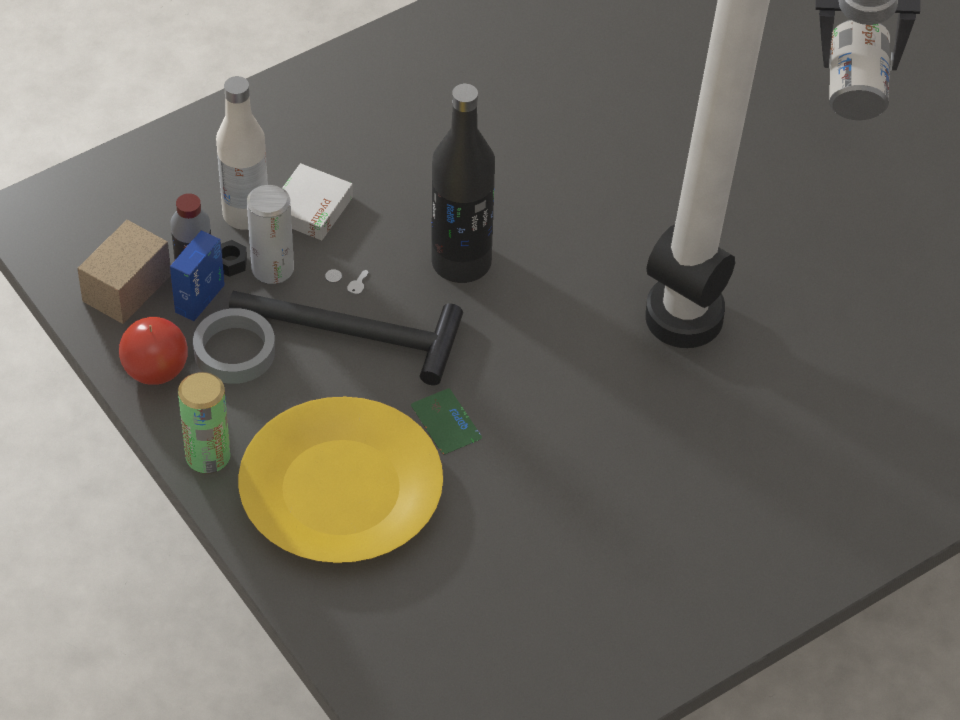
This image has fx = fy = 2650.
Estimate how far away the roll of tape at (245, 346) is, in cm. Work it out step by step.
Physical size ≈ 9.8 cm
Edge pixels: (193, 346), (274, 346)
Apparent size = 274 - 193 = 81 px
Depth = focal length * physical size / apparent size = 2650 * 9.8 / 81 = 320.6 cm
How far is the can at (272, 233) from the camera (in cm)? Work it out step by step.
Physical size ≈ 5.1 cm
Edge pixels: (249, 235), (291, 233)
Apparent size = sqrt((291 - 249)^2 + (235 - 233)^2) = 42 px
Depth = focal length * physical size / apparent size = 2650 * 5.1 / 42 = 321.8 cm
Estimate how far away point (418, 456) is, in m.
3.134
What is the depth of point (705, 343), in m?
3.261
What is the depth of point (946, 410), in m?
3.211
